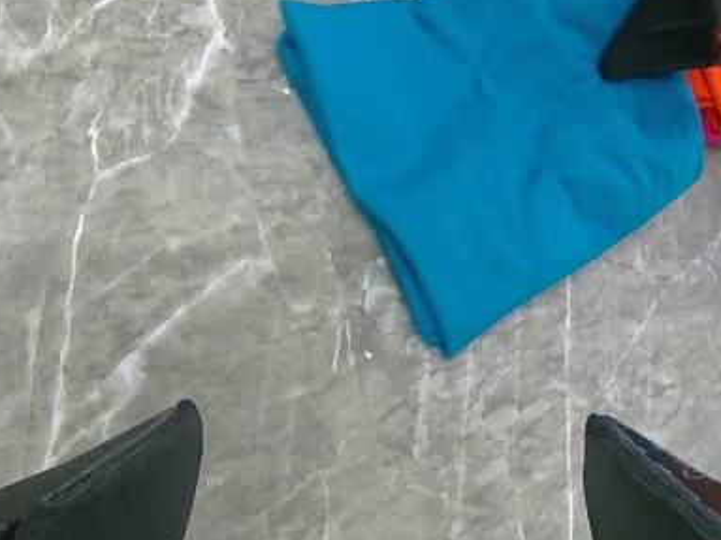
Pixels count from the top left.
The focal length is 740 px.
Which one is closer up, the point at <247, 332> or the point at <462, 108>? point at <247, 332>
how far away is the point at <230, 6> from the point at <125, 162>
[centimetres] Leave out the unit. 12.3
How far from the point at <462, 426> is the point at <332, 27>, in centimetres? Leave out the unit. 23.7
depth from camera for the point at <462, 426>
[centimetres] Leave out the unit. 39.9
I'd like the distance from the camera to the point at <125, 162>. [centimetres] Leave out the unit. 36.6
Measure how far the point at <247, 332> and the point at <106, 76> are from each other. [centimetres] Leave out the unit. 14.3
